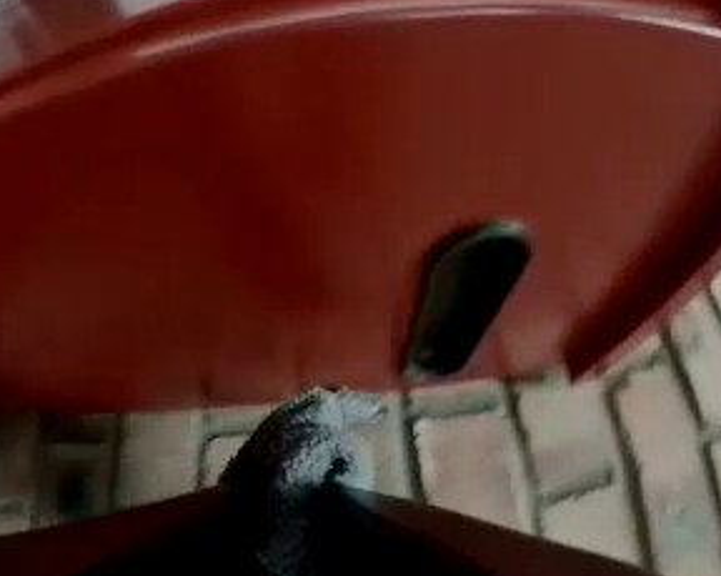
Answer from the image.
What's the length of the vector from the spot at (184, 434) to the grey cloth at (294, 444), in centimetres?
They're about 13.6cm apart.
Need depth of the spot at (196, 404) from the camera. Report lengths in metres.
It's roughly 0.194m from the lens.
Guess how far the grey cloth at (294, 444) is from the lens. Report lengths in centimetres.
Looks like 9.8cm.
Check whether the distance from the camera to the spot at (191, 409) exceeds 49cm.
no
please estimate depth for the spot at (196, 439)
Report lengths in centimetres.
The depth is 19.4cm.
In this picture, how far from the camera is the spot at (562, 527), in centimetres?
That's 16.4cm.
